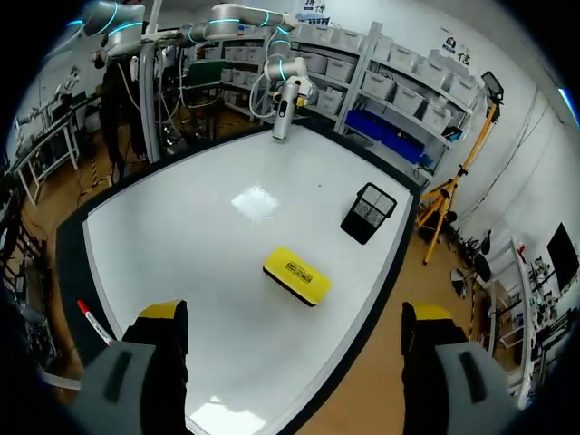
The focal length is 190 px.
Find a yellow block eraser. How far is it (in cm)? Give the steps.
Pixel: (285, 266)
Opposite edges: (270, 256), (323, 296)
Span in the image = √((323 − 270)² + (296 − 256)²) = 66 px
Real span ≈ 10.5 cm
Distance from the camera = focal length × real span ÷ span in the image = 190 × 10.5 ÷ 66 = 30.2 cm
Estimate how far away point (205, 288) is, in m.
0.26
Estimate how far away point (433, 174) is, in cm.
153.9
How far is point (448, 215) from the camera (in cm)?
158.4
